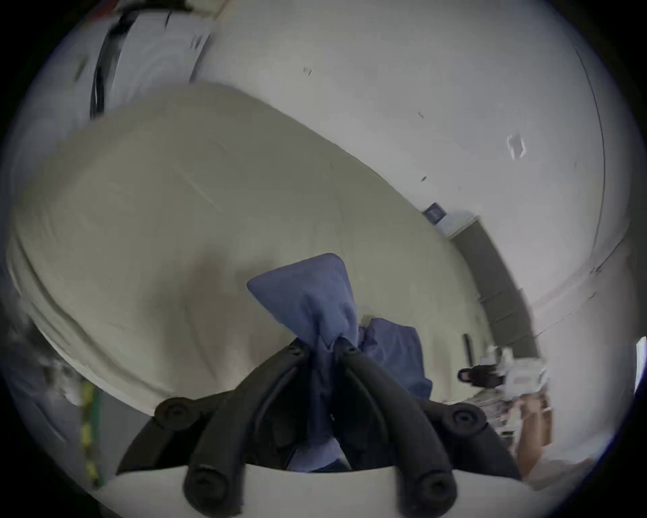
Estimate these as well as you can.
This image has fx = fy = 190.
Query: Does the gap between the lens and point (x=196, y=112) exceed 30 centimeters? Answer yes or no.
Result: Yes.
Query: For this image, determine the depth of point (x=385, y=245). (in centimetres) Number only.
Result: 59.9
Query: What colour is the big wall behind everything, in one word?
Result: White
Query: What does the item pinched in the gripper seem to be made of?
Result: It seems to be made of soft fabric.
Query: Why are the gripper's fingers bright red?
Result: They're actually black.
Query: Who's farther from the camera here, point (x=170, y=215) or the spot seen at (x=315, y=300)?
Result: point (x=170, y=215)
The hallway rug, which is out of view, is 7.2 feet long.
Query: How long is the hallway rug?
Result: The hallway rug is 7.2 feet long.
